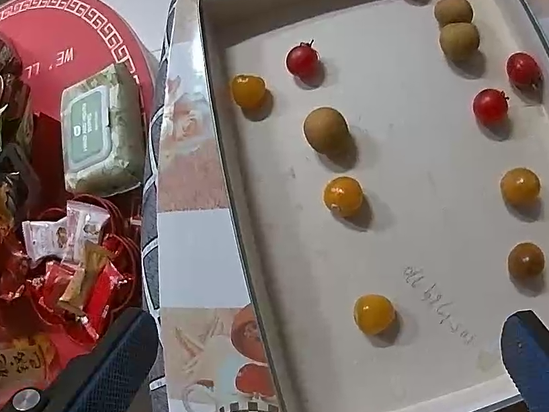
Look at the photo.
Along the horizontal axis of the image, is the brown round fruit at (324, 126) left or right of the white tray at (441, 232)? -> Left
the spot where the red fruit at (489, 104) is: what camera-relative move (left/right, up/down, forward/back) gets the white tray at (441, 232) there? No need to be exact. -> Right by 3 centimeters, then up by 8 centimeters, then back by 0 centimeters
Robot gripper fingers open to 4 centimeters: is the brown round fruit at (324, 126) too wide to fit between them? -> No
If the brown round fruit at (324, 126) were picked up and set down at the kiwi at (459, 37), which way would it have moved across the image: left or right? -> Right
